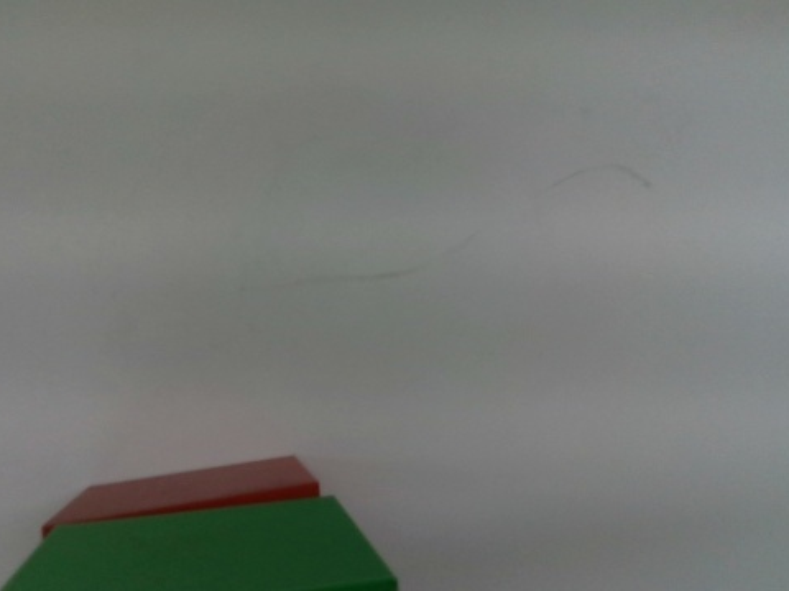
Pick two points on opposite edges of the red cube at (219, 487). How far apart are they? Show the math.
True size ≈ 5.5 cm
Opposite edges: (60, 511), (310, 474)
Apparent size = √((310 − 60)² + (511 − 474)²) = 253 px
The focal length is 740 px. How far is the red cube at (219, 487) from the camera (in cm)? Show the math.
Distance from the camera = focal length × true size / apparent size = 740 × 5.5 / 253 = 16.1 cm
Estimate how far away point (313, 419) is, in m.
0.181
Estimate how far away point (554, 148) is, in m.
0.172
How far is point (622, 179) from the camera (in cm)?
17.2
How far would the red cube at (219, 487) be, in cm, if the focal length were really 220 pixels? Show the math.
Distance from the camera = focal length × true size / apparent size = 220 × 5.5 / 253 = 4.8 cm
